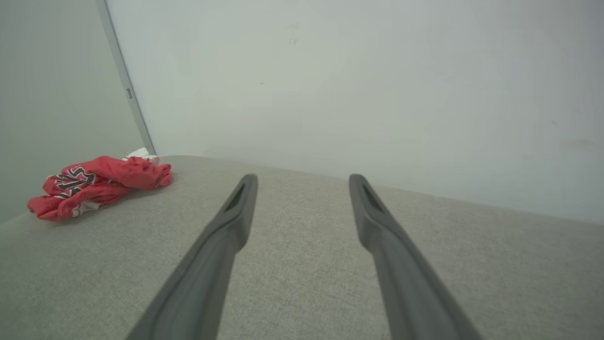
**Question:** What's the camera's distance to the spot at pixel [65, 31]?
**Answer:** 66.4 cm

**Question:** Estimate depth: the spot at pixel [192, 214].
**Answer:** 33.9 cm

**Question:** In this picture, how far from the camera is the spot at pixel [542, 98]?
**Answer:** 37.1 cm

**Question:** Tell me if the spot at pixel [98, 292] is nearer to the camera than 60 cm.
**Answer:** yes

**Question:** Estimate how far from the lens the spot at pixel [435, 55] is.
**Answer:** 41.8 cm

